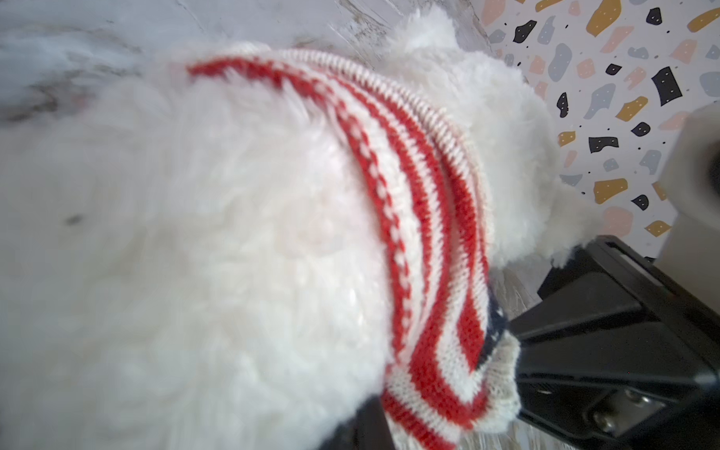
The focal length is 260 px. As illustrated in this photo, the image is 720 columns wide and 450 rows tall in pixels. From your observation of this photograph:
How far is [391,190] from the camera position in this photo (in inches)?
2.50

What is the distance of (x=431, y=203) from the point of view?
0.076 metres

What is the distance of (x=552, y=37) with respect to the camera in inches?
21.54

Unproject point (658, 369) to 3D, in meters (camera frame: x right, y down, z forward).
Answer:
(0.100, 0.045, 0.089)

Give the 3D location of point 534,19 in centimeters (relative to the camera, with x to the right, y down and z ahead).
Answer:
(35.4, -38.8, 56.0)

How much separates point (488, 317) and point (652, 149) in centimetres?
63.0

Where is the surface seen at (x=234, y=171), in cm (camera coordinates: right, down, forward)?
(-2.6, -1.0, 5.4)

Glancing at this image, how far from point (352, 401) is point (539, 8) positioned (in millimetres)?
752

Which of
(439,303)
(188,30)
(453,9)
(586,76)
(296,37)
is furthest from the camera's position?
(586,76)

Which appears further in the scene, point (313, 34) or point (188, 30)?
point (313, 34)

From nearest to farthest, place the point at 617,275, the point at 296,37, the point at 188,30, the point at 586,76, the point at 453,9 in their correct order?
the point at 617,275
the point at 188,30
the point at 296,37
the point at 453,9
the point at 586,76

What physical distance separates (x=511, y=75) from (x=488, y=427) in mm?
140

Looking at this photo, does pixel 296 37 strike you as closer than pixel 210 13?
No

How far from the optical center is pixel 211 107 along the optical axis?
5.8 centimetres

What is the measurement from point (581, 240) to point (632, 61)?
57.7 centimetres

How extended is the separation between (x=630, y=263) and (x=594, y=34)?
1.952 feet

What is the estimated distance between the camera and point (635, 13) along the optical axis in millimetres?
474

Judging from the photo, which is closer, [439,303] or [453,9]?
[439,303]

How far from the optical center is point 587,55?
1.702ft

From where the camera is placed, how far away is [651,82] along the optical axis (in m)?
0.474

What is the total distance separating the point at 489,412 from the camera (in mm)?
95

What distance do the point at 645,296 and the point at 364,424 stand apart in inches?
4.93

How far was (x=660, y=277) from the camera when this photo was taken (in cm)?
11.9
